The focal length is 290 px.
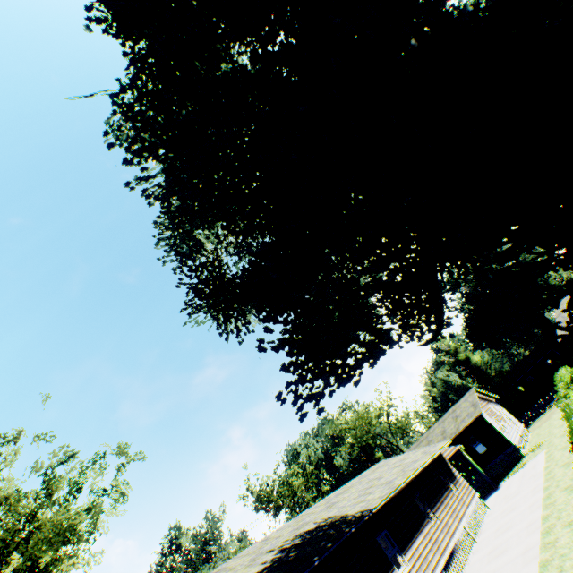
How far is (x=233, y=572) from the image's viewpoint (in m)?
12.1

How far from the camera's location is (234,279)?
16.1 metres

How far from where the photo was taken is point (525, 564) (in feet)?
37.0

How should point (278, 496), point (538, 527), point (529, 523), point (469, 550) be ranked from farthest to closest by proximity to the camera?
point (278, 496)
point (469, 550)
point (529, 523)
point (538, 527)

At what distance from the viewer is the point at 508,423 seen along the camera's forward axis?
1238 inches

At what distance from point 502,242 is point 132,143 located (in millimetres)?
15453

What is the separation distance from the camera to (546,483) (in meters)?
16.7

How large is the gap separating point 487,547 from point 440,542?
2.48 metres

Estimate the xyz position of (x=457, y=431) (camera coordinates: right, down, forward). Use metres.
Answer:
(17.41, 14.77, 29.09)

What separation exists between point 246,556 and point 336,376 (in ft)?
34.8

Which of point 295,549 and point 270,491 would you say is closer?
point 295,549

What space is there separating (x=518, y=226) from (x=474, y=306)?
83.8 m

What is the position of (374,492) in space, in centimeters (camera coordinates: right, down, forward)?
(493, 1154, 1602)

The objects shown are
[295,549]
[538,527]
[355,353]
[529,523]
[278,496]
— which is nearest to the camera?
[355,353]

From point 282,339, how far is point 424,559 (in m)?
13.5

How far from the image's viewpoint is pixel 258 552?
13.5 metres

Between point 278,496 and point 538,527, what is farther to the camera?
point 278,496

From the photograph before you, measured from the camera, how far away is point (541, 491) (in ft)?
53.6

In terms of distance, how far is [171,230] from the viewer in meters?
19.4

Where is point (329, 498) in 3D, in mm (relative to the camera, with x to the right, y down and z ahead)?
(2934, 14308, 19359)

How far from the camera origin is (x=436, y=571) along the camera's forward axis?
45.4 feet

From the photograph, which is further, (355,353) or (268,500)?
(268,500)

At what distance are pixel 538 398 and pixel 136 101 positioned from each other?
2699 inches
